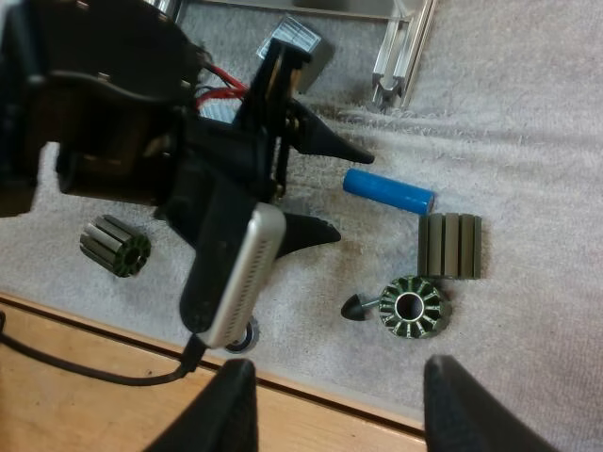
With y measured upward from the image's bottom edge, is the y of the blue cylinder seen at (411, 198) less than the y of the metal fixture seen at (413, 308)?
Answer:
no
In a horizontally flipped print of this photo, which half, right or left, should you tell a friend to check for the blue cylinder seen at (411, 198)?
Answer:
left
Sweeping a ruler's edge top-to-bottom across the picture, which object does it meet first, the metal fixture seen at (413, 308) or the blue cylinder seen at (411, 198)?
Answer:
the blue cylinder
